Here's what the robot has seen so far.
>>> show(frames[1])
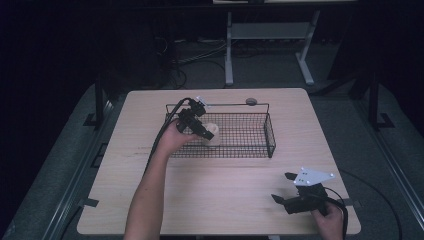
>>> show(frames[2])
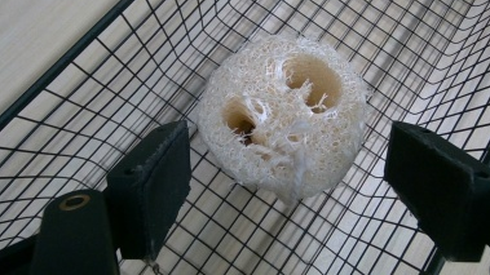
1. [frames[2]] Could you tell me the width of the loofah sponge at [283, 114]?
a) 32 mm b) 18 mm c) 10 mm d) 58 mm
d
